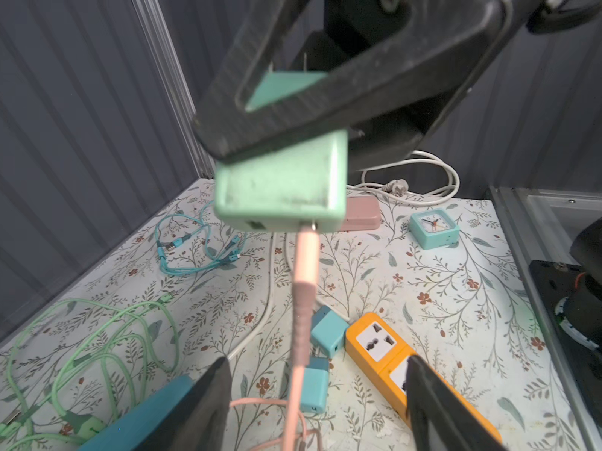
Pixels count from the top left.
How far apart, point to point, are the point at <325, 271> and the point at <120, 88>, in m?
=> I get 0.537 meters.
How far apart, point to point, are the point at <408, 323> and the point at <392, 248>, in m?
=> I get 0.132 meters.
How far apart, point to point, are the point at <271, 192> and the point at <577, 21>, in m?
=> I get 0.101 meters.
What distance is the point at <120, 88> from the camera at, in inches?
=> The camera is 21.1 inches from the point at <120, 88>.
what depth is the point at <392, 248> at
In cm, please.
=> Looks like 42.5 centimeters.
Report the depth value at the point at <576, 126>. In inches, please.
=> The depth is 16.4 inches.
